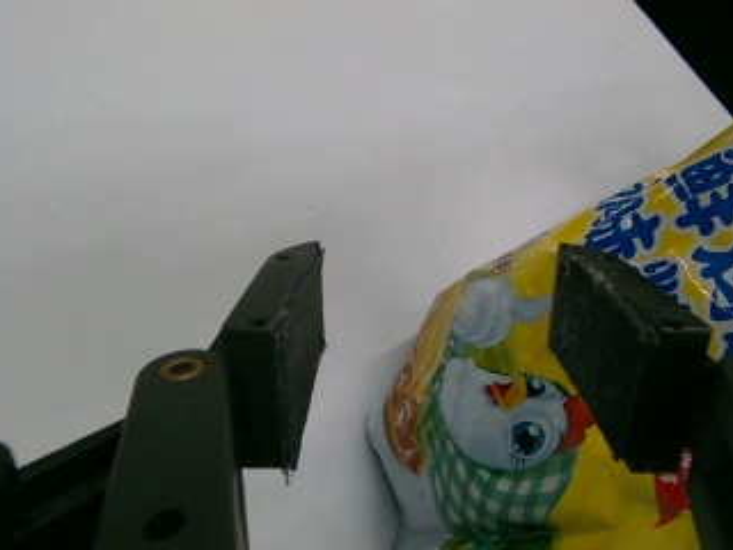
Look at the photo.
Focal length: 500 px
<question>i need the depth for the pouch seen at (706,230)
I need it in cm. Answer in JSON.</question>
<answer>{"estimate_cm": 12.0}</answer>
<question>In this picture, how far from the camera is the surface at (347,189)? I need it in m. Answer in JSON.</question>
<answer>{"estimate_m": 0.260}</answer>
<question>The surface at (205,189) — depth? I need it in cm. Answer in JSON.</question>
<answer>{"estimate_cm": 22.8}</answer>
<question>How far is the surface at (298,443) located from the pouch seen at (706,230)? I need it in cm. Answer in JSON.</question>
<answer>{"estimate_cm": 11.1}</answer>
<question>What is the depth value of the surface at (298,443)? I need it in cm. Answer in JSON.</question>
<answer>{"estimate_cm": 8.6}</answer>
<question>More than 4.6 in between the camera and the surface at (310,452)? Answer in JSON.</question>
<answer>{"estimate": true}</answer>
